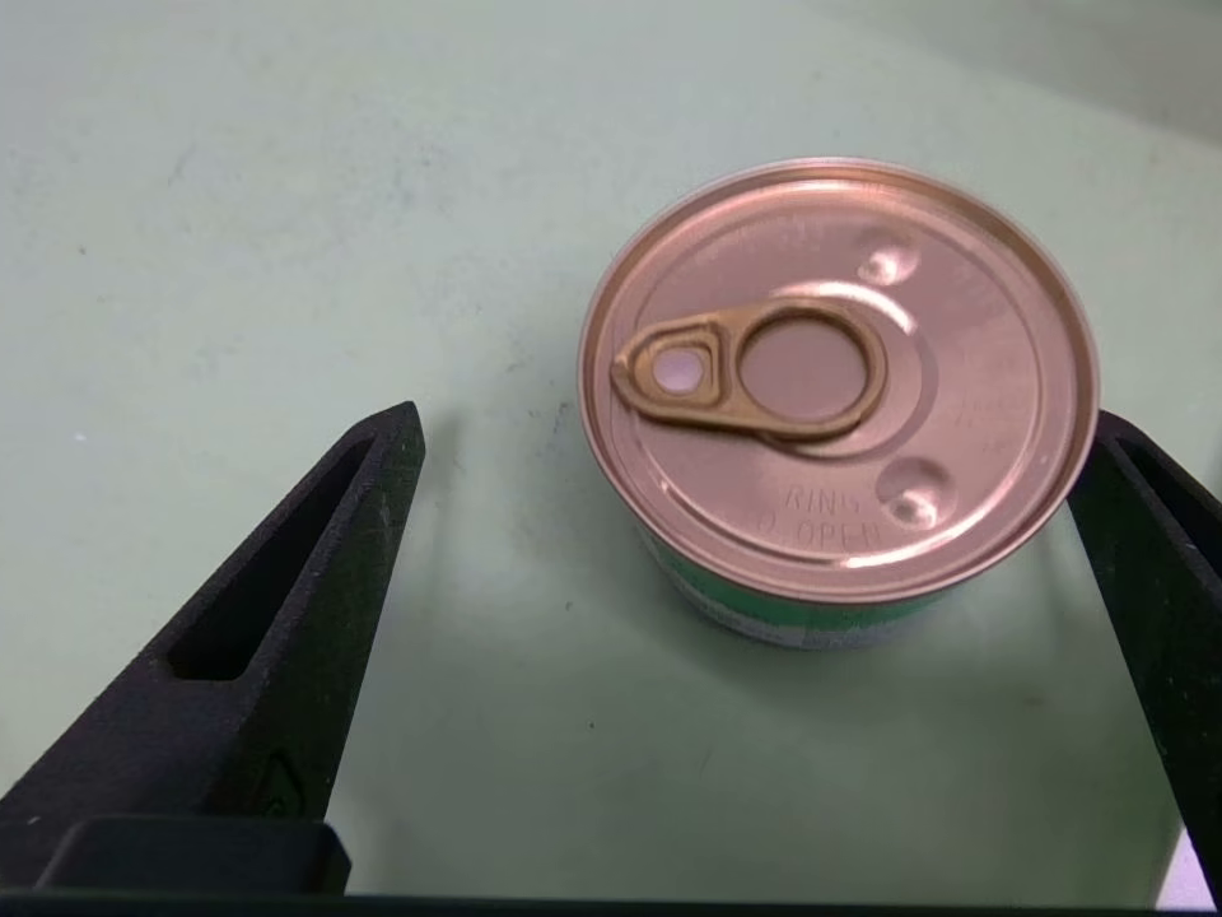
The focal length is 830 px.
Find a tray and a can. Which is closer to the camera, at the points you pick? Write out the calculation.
Tray: pixel (234, 220), depth: about 17.5 cm
Can: pixel (840, 364), depth: about 11.0 cm
Depths: 11.0 < 17.5
Closer: can
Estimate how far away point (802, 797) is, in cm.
12.0
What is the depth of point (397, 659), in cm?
13.4
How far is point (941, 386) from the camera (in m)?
0.106
